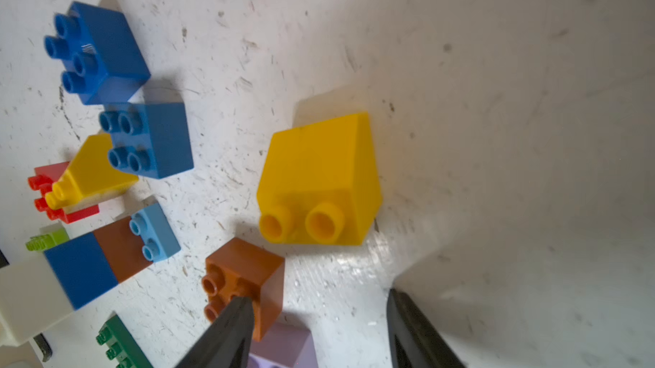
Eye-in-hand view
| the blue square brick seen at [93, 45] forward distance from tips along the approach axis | 5.6cm. |
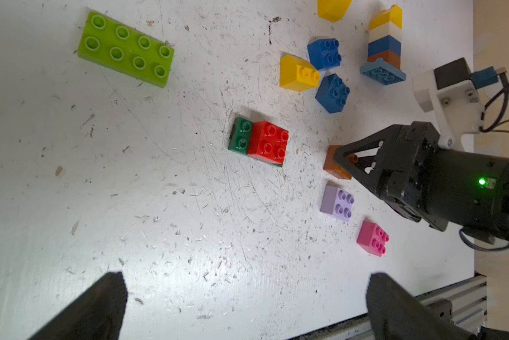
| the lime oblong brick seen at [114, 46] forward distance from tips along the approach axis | 13.4cm. |
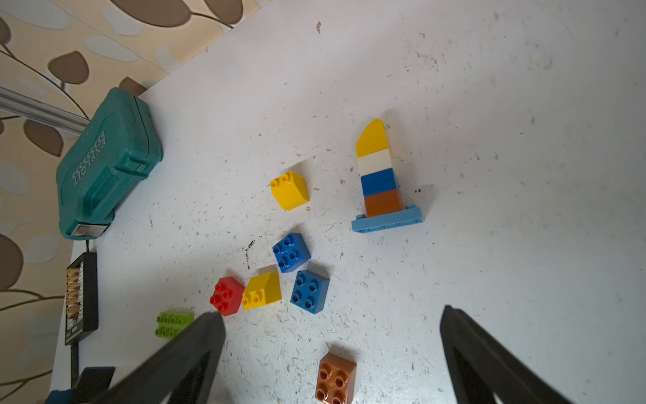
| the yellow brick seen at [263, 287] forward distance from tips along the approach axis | 12.2cm. |
